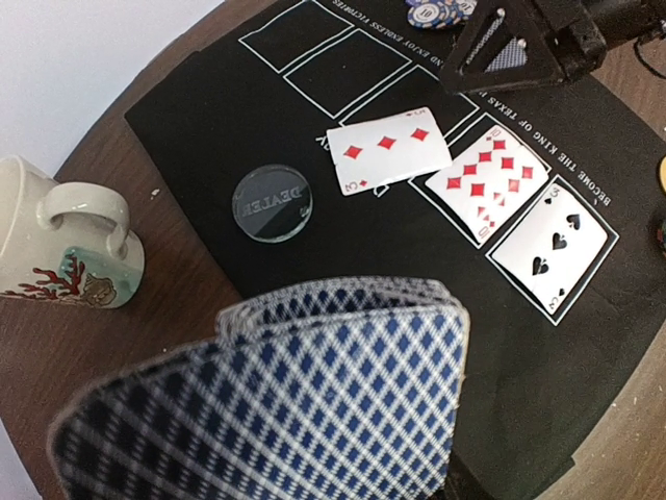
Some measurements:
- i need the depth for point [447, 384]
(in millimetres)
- Roughly 62 millimetres.
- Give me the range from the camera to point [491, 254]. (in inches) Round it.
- Roughly 9 inches.
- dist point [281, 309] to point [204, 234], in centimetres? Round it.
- Roughly 21 centimetres.
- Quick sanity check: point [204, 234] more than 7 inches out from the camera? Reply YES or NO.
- YES.
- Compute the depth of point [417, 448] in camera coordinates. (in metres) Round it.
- Roughly 0.06 metres.
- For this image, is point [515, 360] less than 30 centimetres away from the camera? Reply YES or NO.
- YES.
